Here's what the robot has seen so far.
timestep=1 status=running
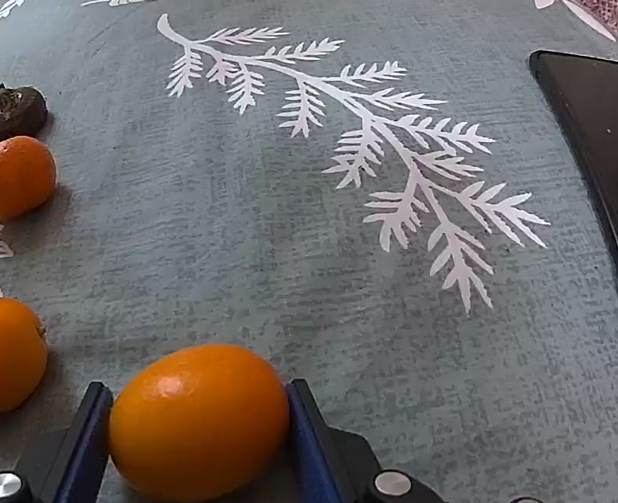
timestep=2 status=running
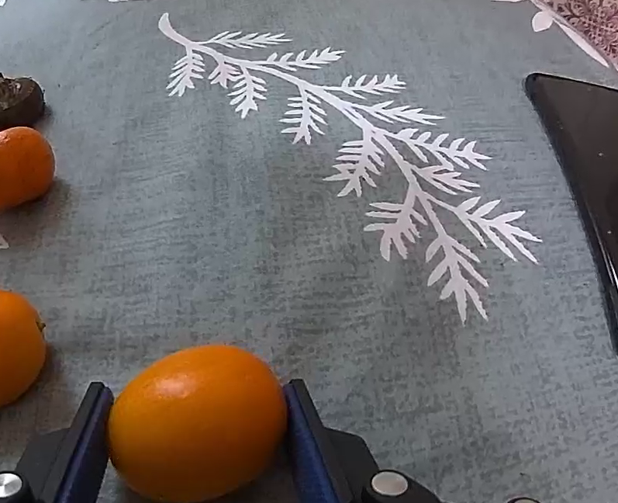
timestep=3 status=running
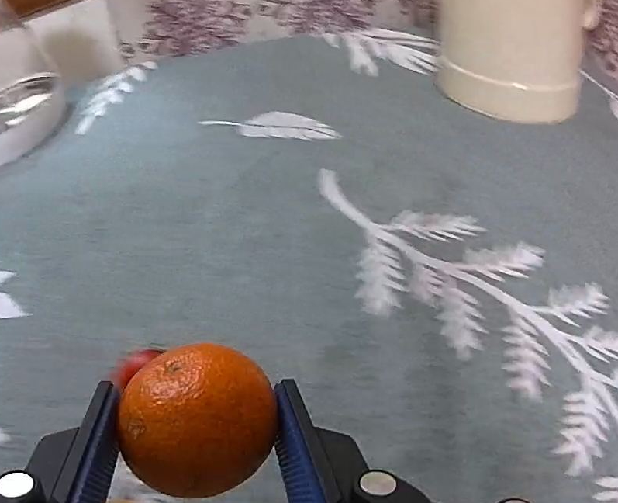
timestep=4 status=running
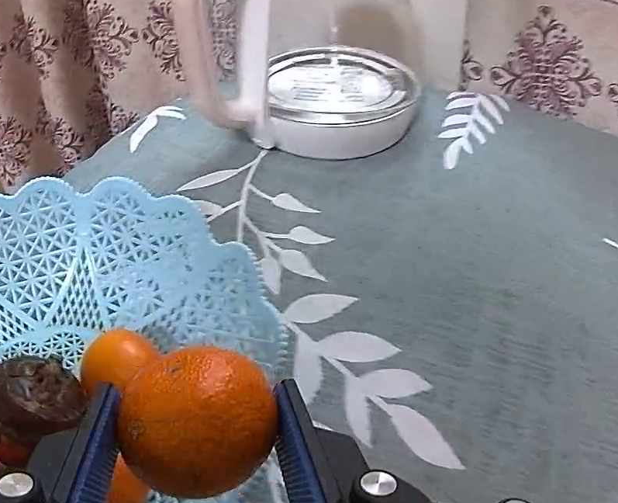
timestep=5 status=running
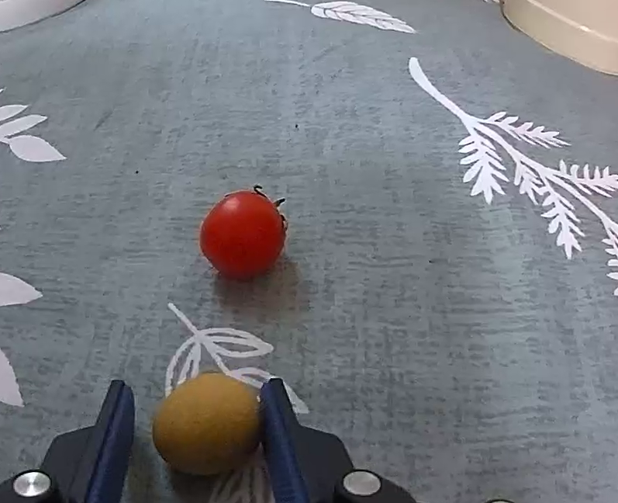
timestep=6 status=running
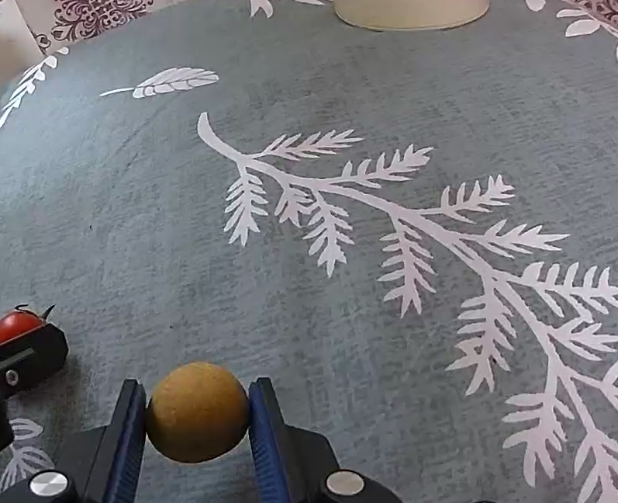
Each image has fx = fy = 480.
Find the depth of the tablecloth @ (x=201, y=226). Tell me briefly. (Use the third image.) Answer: About 265 millimetres from the camera.
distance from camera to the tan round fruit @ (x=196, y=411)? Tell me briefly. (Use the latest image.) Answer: It's roughly 108 millimetres from the lens.
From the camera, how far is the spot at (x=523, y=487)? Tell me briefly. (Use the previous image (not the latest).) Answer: 115 millimetres or so.
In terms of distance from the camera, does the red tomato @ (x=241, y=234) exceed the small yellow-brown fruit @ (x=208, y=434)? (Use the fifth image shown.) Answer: yes
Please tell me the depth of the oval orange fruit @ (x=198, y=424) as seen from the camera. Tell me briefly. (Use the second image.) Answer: Roughly 94 millimetres from the viewpoint.
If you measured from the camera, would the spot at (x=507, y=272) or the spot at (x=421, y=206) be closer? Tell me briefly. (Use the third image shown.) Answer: I'd say the spot at (x=507, y=272).
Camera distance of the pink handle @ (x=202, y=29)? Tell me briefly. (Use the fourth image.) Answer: About 275 millimetres from the camera.
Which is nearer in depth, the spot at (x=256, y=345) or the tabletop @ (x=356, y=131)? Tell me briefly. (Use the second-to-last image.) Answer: The spot at (x=256, y=345) is the nearer one.
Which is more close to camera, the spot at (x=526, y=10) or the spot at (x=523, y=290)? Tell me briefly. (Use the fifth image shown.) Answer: It's the spot at (x=523, y=290).
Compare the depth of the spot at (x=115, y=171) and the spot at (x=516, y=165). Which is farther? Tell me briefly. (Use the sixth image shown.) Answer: Farther: the spot at (x=115, y=171)
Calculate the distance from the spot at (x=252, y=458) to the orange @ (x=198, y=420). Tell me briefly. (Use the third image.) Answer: About 17 millimetres apart.
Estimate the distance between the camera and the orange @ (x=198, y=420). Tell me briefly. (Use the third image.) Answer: Close to 95 millimetres.
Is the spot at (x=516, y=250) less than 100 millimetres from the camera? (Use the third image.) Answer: no
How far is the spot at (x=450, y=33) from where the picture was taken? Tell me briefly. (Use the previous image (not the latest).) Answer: Roughly 293 millimetres.
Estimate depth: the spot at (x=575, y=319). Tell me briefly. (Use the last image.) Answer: Estimated at 141 millimetres.
